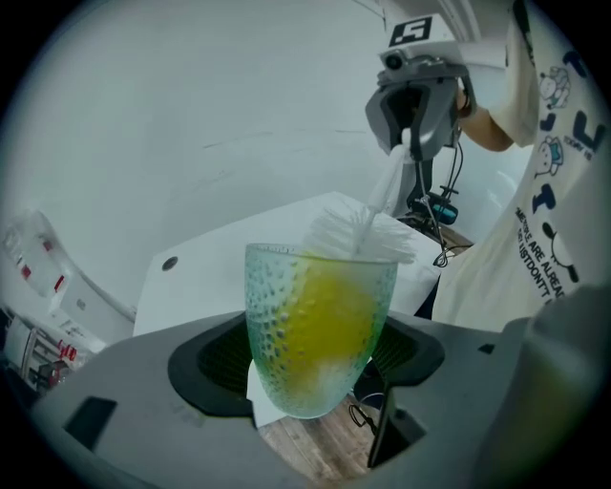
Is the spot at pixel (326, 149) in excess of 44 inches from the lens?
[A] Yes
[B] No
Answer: B
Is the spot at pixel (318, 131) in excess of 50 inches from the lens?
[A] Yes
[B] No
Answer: B
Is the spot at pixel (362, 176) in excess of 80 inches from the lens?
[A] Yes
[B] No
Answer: B
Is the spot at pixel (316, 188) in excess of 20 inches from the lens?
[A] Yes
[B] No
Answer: A
